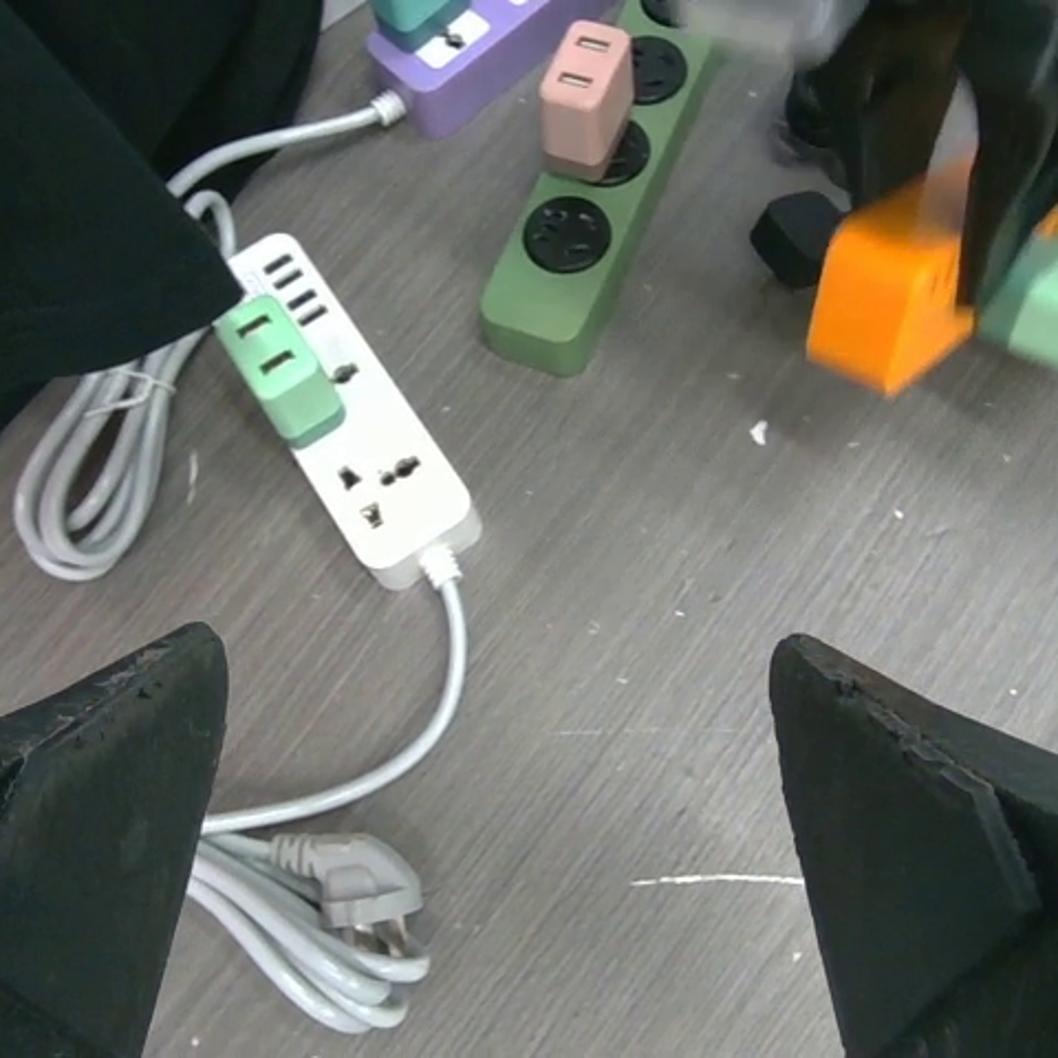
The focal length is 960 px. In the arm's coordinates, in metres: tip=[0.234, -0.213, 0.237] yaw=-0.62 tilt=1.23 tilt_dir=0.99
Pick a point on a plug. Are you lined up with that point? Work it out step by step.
Plug: pixel (585, 93)
Where the gripper would land if lowered straight down: (575, 789)
Offset right in the image: about 0.015 m
Offset up in the image: about 0.244 m
Image right, in the arm's axes = (cos(yaw), sin(yaw)) = (cos(-0.62), sin(-0.62)) = (0.814, -0.581)
Image up, in the arm's axes = (-sin(yaw), cos(yaw)) = (0.581, 0.814)
Move = offset right * image right + offset up * image up = 0.015 * (0.814, -0.581) + 0.244 * (0.581, 0.814) = (0.154, 0.190) m
Target = tip + move = (0.234, -0.213) + (0.154, 0.190) = (0.388, -0.023) m
Length of the move = sqrt(0.154^2 + 0.190^2) = 0.245 m
Lined up (within 0.02 m)? 0.245 >= 0.02, so no
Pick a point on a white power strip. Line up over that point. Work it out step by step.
White power strip: pixel (384, 479)
Where the gripper would land if lowered straight down: (575, 789)
Offset right in the image: about -0.069 m
Offset up in the image: about 0.114 m
Image right, in the arm's axes = (cos(yaw), sin(yaw)) = (cos(-0.62), sin(-0.62)) = (0.814, -0.581)
Image up, in the arm's axes = (-sin(yaw), cos(yaw)) = (0.581, 0.814)
Move = offset right * image right + offset up * image up = -0.069 * (0.814, -0.581) + 0.114 * (0.581, 0.814) = (0.010, 0.133) m
Target = tip + move = (0.234, -0.213) + (0.010, 0.133) = (0.244, -0.080) m
Length of the move = sqrt(0.010^2 + 0.133^2) = 0.133 m
Lined up before moving (within 0.02 m)? 0.133 >= 0.02, so no
